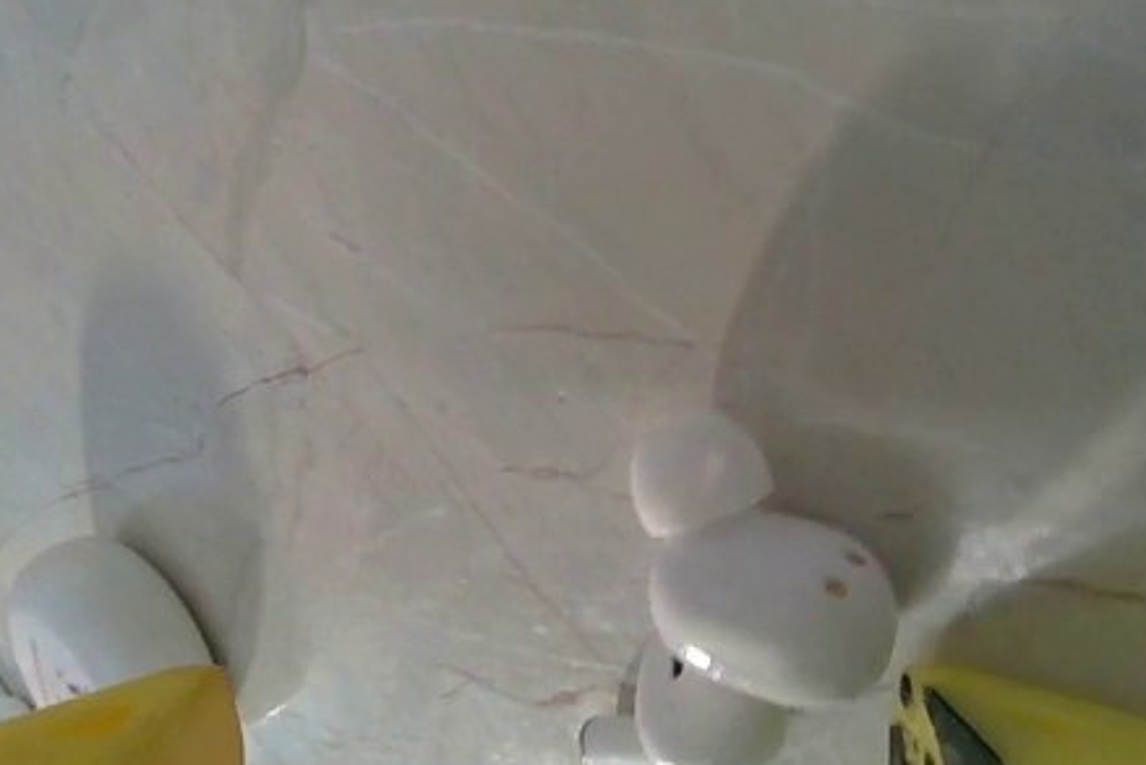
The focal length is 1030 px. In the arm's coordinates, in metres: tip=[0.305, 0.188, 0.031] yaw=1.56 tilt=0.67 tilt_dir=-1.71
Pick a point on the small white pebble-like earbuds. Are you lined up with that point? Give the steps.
Small white pebble-like earbuds: at (763, 617)
Spot straight below the gripper: (635, 652)
Offset right in the picture ≈ 0.015 m
Offset up in the picture ≈ 0.012 m
Picture right, in the arm's axes = (cos(yaw), sin(yaw)) = (cos(1.56), sin(1.56)) = (0.011, 1.000)
Picture up, in the arm's axes = (-sin(yaw), cos(yaw)) = (-1.000, 0.011)
Move = offset right × picture right + offset up × picture up = 0.015 × (0.011, 1.000) + 0.012 × (-1.000, 0.011) = (-0.012, 0.015) m
Goal = tip + move = (0.305, 0.188) + (-0.012, 0.015) = (0.293, 0.203) m
Distance to move = √((-0.012)² + 0.015²) = 0.019 m
Lined up (within 0.02 m)? 0.019 < 0.02, so yes
